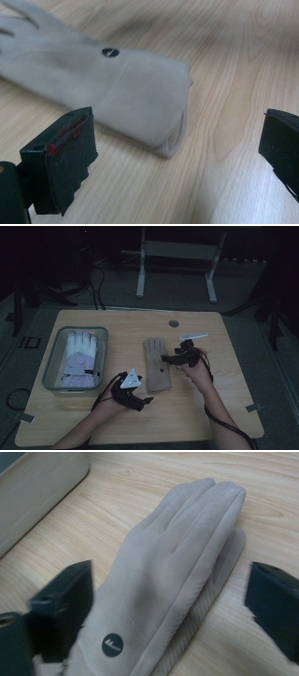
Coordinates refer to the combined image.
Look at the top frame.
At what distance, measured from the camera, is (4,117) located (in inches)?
6.92

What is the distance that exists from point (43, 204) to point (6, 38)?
0.204m

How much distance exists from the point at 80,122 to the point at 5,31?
200 millimetres

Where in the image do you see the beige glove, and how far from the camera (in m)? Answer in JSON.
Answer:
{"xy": [101, 79], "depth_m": 0.171}

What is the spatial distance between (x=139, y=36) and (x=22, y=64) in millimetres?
127

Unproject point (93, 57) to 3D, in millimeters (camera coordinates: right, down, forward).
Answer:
(-48, -47, 177)

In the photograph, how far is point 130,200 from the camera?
0.434ft

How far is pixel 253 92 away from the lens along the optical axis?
0.606ft

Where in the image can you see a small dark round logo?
(110,52)

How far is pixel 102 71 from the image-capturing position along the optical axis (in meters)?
0.172

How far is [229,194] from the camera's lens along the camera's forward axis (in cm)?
13.2

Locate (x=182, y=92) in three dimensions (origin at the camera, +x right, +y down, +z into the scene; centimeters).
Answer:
(2.6, -1.5, 15.7)

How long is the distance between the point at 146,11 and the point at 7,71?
0.183 meters

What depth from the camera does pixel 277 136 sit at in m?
0.082

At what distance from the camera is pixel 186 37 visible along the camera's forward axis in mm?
239

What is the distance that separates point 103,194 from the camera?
135 millimetres

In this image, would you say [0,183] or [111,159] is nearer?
[0,183]

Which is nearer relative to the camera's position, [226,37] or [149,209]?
[149,209]

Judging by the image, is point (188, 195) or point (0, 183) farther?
point (188, 195)
